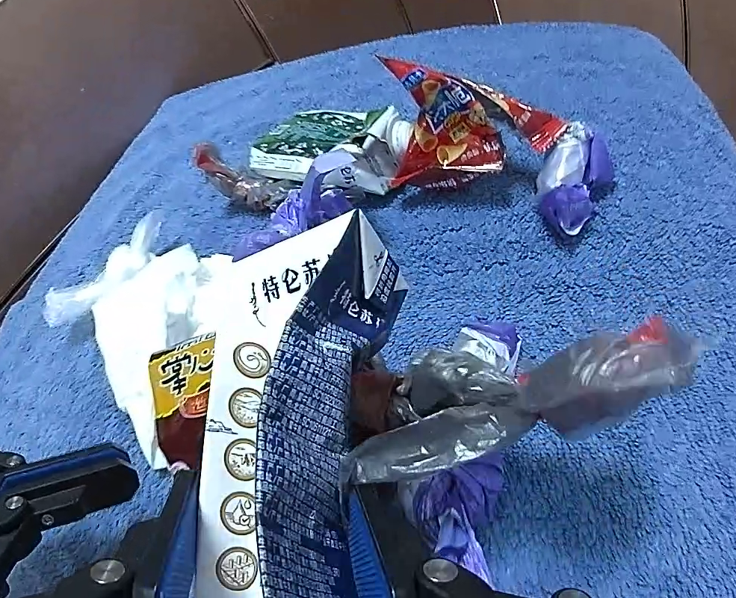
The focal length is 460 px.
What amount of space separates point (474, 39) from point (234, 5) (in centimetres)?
36.4

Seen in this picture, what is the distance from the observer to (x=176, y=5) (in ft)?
1.609

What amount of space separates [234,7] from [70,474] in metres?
0.642

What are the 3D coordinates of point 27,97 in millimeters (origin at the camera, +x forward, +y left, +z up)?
(411, 391, 270)

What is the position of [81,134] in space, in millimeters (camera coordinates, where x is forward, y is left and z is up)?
(485, 352, 230)

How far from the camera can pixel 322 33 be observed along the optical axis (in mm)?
661

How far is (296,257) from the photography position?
0.135 metres

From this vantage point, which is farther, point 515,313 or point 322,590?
point 515,313

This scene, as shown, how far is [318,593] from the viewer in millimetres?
94

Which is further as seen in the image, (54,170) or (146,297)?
(54,170)

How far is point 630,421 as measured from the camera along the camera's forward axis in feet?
0.526

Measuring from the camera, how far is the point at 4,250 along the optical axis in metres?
0.467

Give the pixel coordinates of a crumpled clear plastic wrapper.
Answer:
(519, 401)

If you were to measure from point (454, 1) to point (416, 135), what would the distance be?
0.786m

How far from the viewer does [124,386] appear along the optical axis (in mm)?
238

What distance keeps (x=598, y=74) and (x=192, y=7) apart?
50.4 centimetres

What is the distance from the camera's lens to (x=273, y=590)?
8.9 centimetres

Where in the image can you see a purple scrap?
(459, 498)

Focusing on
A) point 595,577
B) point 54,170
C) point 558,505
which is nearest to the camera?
point 595,577
